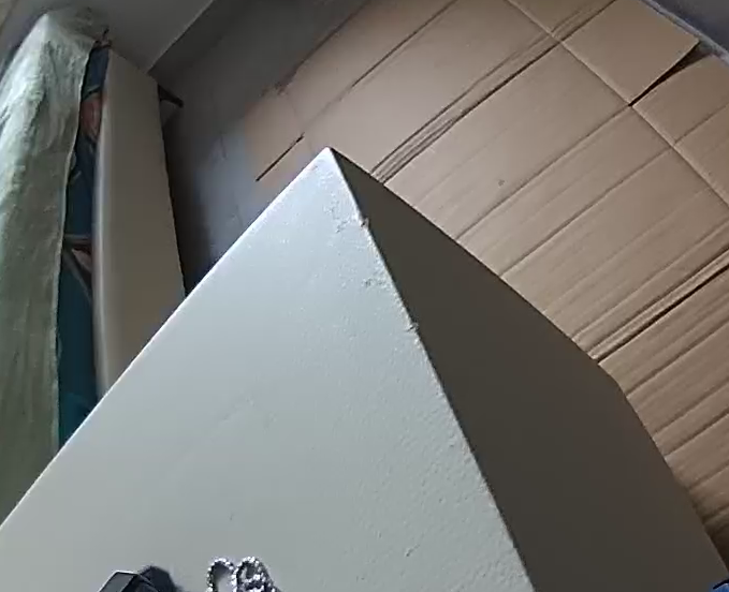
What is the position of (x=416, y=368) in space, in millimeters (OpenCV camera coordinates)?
(16, 22, 202)

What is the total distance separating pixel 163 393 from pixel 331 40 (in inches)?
43.53

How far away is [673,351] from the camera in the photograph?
1.888 ft

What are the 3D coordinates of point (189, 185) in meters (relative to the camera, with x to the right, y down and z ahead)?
(-0.378, -0.246, 1.388)

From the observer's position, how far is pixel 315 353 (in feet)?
0.78

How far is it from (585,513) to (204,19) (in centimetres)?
167.7

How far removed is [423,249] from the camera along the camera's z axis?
0.941ft

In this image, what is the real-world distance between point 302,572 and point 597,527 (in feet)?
0.34

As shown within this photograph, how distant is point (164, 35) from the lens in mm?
1607

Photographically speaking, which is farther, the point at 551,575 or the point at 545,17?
the point at 545,17

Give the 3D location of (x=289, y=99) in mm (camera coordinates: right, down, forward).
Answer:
(-150, -388, 1258)

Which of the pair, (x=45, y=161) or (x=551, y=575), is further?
(x=45, y=161)

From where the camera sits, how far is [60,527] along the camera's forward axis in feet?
1.09

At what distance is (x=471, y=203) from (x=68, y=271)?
537 mm

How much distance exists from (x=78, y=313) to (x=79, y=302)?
0.078 ft

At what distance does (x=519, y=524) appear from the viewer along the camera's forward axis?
166mm

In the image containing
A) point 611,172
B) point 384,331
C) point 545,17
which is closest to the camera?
point 384,331

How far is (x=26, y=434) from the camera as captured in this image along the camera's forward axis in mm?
582

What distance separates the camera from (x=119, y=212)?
1.02 meters

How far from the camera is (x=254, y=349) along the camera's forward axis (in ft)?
0.87

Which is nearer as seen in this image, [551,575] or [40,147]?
[551,575]

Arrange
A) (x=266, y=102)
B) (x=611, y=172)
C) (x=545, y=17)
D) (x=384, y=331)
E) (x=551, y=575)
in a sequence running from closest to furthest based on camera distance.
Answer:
(x=551, y=575)
(x=384, y=331)
(x=611, y=172)
(x=545, y=17)
(x=266, y=102)
